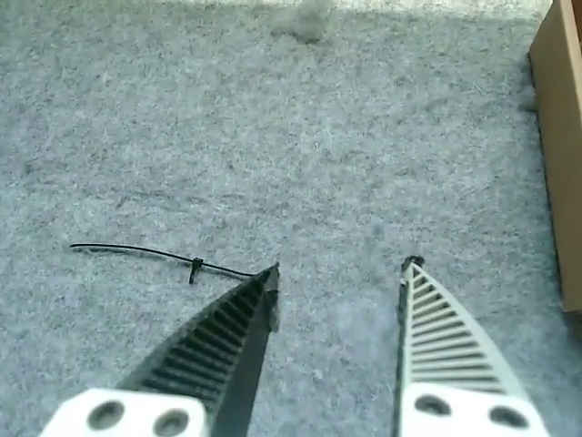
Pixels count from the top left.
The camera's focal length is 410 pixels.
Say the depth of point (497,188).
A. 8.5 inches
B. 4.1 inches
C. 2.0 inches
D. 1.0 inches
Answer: A
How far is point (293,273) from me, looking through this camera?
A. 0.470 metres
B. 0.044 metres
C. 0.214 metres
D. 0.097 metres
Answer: C
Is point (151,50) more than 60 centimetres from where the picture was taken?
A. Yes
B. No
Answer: B
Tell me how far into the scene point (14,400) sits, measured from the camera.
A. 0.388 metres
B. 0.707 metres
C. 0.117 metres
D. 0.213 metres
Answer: D
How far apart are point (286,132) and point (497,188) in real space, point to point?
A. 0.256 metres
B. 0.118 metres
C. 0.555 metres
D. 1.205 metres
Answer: B
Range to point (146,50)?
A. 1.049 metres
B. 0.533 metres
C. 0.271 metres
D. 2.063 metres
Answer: C
